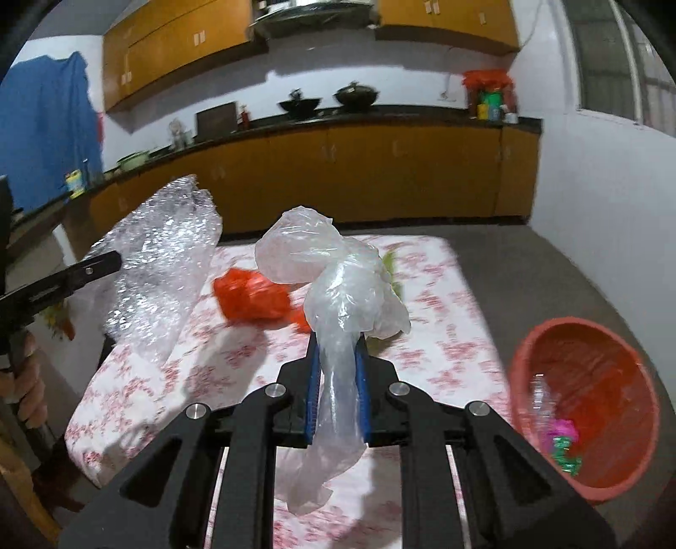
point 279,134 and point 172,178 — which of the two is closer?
point 279,134

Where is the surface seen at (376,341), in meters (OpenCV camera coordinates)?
(0.046, 0.080, 0.301)

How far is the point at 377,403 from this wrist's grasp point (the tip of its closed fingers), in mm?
58

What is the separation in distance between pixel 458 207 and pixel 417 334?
5.372ft

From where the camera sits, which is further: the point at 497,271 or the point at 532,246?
the point at 532,246

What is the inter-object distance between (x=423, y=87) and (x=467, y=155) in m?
0.78

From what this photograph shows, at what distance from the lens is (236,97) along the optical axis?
1715 millimetres

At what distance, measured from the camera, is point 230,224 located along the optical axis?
178.7cm

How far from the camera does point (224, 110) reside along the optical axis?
174.1 centimetres

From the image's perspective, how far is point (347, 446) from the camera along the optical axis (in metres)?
0.08

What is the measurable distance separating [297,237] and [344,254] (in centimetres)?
3.5

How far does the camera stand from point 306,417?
68mm

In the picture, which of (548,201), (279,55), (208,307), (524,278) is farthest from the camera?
(279,55)

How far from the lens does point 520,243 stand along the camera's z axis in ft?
4.77

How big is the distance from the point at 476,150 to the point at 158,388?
1.90 meters

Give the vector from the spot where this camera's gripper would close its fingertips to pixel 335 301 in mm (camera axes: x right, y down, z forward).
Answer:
(-2, -25, -18)

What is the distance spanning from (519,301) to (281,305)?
1154 millimetres

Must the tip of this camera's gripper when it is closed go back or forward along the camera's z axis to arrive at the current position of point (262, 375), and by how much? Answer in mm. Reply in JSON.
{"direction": "forward", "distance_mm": 139}

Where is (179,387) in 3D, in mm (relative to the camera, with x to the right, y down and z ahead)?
(-193, 138, 253)

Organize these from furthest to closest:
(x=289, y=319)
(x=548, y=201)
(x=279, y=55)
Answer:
(x=279, y=55) > (x=548, y=201) > (x=289, y=319)

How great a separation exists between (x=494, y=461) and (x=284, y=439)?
0.06m

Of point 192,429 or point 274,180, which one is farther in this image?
point 274,180

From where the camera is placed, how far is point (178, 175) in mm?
1565

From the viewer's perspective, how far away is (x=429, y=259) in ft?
1.45

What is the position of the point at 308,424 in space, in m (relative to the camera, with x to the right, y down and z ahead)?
(-0.008, 0.043, 0.066)

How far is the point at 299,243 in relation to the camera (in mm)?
152

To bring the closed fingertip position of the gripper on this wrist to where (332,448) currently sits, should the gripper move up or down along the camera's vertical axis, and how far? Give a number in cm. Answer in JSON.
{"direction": "down", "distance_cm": 2.6}
